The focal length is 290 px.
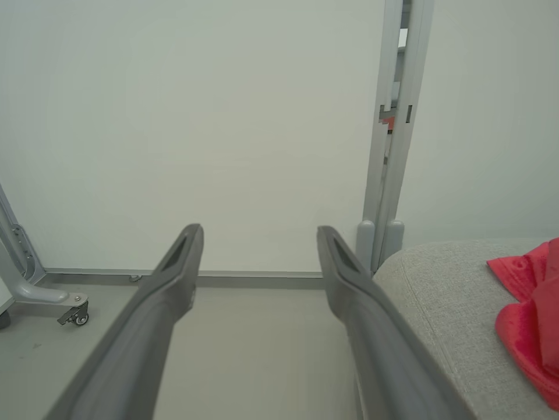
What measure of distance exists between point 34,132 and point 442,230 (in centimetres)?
97.6

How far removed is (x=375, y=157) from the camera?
0.624 m

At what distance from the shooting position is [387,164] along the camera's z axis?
0.633 metres

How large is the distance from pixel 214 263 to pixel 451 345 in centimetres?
58.2

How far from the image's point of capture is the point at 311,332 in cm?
67.7

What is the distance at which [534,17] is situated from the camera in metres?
0.498

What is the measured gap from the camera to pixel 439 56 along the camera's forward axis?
53.4cm

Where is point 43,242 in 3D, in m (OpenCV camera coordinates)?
(-0.667, 0.094, 0.734)

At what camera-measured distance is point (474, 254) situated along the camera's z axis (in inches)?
15.05

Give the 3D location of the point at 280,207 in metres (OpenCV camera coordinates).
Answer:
(0.004, -0.005, 0.679)

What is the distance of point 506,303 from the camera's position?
302 millimetres

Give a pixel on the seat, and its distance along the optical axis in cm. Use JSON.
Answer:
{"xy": [436, 291], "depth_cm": 34.2}

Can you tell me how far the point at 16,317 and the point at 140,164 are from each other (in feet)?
1.890

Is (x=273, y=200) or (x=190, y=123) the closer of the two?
(x=190, y=123)

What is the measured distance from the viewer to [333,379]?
1.889 ft

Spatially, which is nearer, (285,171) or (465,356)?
(465,356)

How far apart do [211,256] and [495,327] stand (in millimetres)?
605

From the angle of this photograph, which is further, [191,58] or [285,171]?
[285,171]
